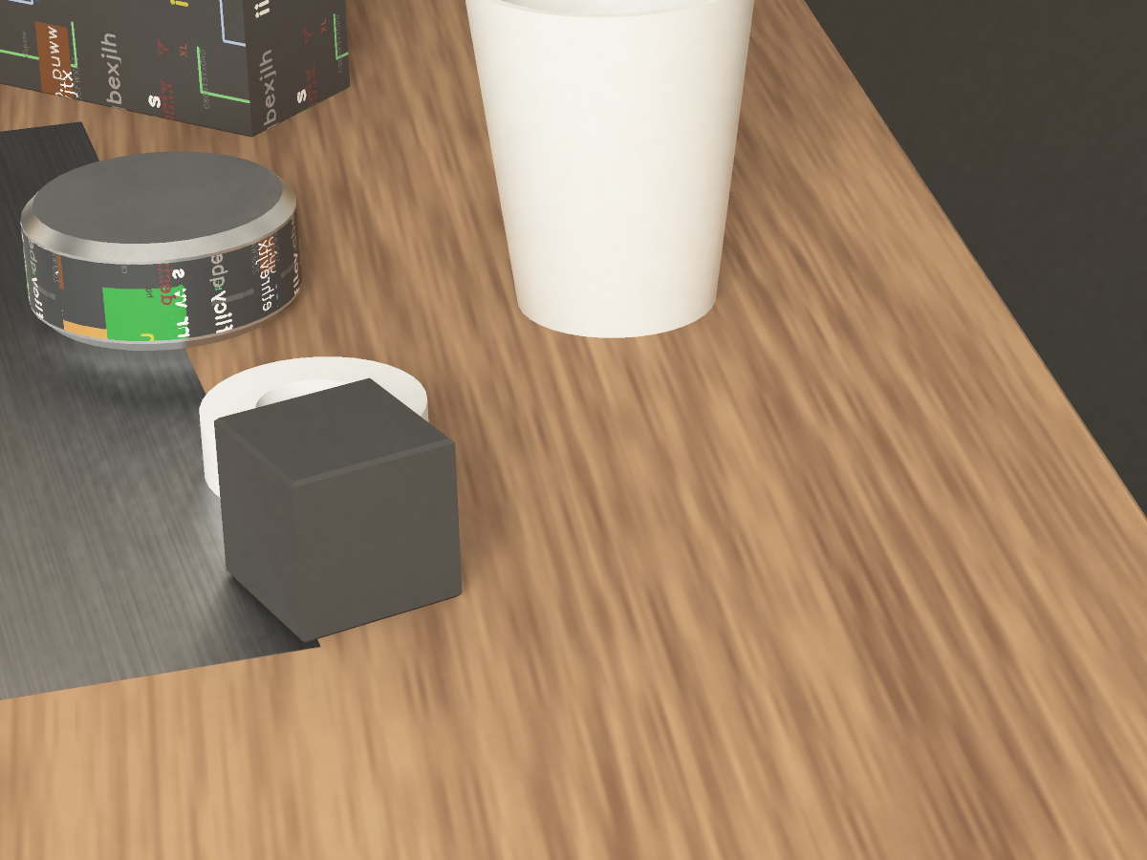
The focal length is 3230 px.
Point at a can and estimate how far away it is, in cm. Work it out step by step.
Position in the image: (162, 250)
Endpoints: (24, 260), (298, 241)
Size in the image = √((298 - 24)² + (260 - 241)²) = 275 px
Physical size ≈ 8.3 cm
Depth = focal length × physical size / size in the image = 3230 × 8.3 / 275 = 97.5 cm
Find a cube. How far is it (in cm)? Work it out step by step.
Position in the image: (338, 508)
Endpoints: (310, 394), (371, 622)
Size in the image = √((371 - 310)² + (622 - 394)²) = 236 px
Physical size ≈ 6.2 cm
Depth = focal length × physical size / size in the image = 3230 × 6.2 / 236 = 84.9 cm
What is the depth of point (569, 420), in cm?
92.7
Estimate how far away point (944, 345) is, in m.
0.967
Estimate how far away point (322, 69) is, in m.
1.168
